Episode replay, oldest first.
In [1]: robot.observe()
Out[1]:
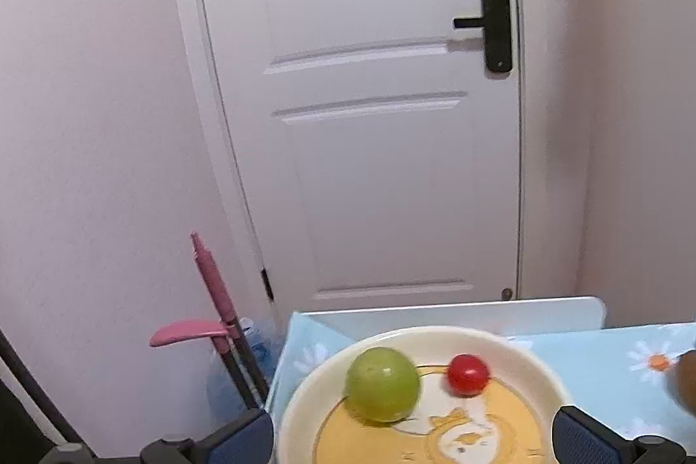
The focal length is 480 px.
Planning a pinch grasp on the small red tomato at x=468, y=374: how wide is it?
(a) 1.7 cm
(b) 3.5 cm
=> b
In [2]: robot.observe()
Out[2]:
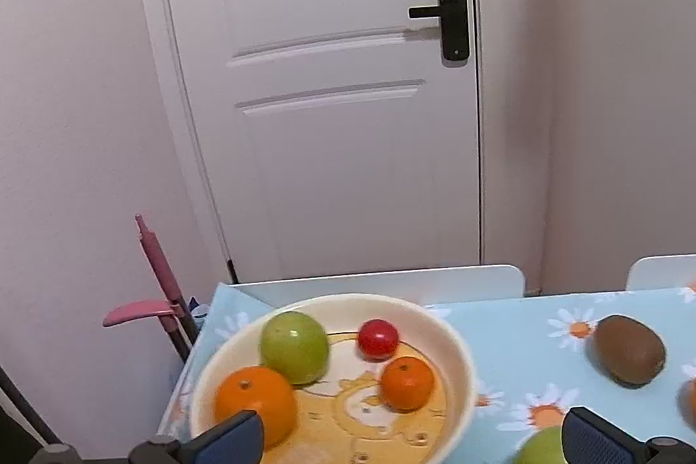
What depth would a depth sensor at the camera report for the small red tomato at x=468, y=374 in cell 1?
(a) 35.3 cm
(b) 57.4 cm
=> a
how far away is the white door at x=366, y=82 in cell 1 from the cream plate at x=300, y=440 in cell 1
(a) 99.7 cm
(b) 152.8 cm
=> a
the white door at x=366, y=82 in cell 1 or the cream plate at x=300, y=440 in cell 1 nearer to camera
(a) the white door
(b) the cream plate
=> b
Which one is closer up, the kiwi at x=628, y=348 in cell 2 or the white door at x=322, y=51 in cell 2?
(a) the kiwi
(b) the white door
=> a
